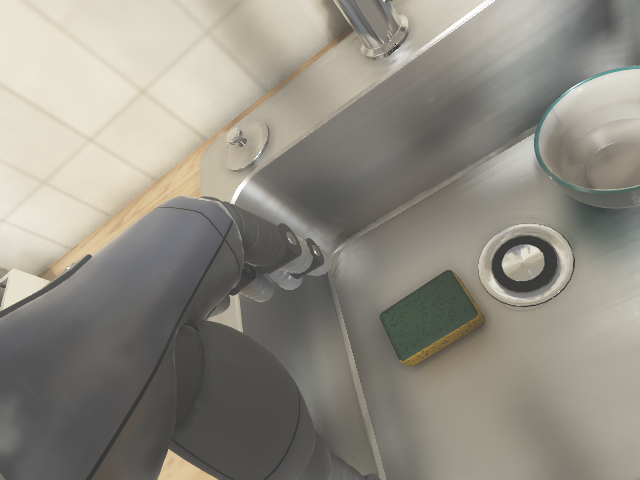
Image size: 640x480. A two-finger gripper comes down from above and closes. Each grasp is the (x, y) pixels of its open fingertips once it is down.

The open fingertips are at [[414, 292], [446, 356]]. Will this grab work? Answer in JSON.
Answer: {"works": true}

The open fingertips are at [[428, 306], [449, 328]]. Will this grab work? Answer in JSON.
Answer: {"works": false, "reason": "too_narrow"}

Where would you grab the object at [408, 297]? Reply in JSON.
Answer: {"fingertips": [[416, 287], [454, 355]]}

